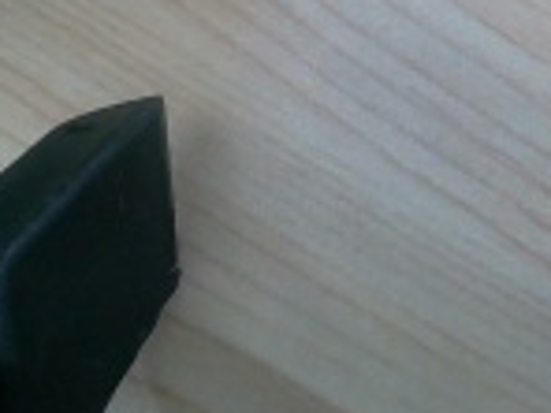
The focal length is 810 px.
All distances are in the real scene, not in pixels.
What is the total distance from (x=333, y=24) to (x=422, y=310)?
44mm

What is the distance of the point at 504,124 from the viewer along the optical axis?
106 mm

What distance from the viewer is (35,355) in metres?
0.069

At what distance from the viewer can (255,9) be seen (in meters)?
0.119

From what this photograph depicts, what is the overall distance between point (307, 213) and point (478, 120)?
1.03 inches

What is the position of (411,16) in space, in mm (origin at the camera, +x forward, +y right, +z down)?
(114, 20, -27)

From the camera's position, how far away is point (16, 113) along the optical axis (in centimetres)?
11.8

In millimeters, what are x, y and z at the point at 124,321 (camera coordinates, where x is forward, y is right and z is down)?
(83, -14, 11)

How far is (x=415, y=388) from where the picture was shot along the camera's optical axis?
9.6cm

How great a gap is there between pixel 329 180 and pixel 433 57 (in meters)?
0.023

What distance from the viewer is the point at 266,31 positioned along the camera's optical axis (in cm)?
11.7

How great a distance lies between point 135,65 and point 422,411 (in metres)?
0.062

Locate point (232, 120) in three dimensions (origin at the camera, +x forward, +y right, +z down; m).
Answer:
(0.112, -0.005, -0.012)

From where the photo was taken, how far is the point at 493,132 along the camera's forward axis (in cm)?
10.6

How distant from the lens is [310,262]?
103 mm

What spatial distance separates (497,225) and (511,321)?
12 millimetres

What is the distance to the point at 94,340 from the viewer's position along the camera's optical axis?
0.255 feet
